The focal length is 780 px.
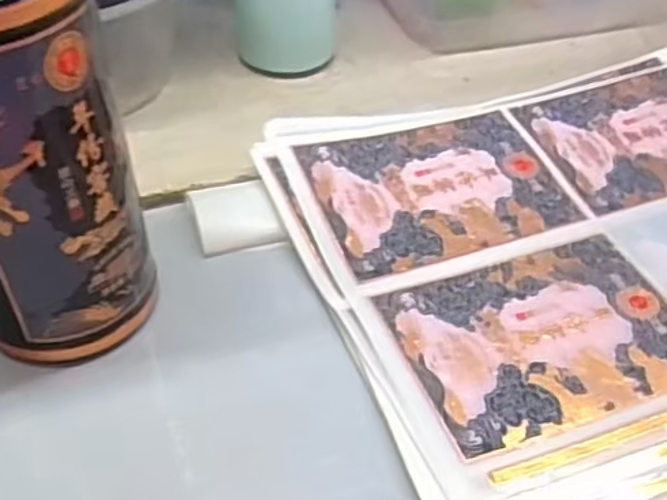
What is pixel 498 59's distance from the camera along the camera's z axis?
532mm

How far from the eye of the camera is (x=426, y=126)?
0.458 metres

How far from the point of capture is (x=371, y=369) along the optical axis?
336 millimetres

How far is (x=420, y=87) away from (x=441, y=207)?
4.43 inches

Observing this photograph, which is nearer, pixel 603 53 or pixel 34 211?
pixel 34 211

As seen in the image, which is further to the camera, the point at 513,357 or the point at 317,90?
the point at 317,90

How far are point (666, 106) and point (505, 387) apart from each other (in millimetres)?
249

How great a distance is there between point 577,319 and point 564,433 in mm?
66

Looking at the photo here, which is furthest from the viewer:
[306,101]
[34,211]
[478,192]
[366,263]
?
[306,101]

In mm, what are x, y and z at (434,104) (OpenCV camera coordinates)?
(62, -90, 479)

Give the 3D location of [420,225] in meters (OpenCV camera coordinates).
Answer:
(0.046, -0.013, 0.405)

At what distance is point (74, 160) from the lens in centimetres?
28.5

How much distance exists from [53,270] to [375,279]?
0.148m

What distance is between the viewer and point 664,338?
14.04 inches

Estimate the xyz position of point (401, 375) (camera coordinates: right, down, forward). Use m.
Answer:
(0.030, 0.054, 0.334)

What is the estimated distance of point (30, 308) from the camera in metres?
0.318

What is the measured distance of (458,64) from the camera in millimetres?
523

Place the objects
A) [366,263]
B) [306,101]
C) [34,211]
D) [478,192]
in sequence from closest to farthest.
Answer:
[34,211]
[366,263]
[478,192]
[306,101]

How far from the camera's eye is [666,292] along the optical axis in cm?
37.5

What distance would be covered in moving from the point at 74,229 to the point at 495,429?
0.187m

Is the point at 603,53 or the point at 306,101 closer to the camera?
the point at 306,101

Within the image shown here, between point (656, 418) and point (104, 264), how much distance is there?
0.240 meters

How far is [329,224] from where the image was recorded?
1.308 ft
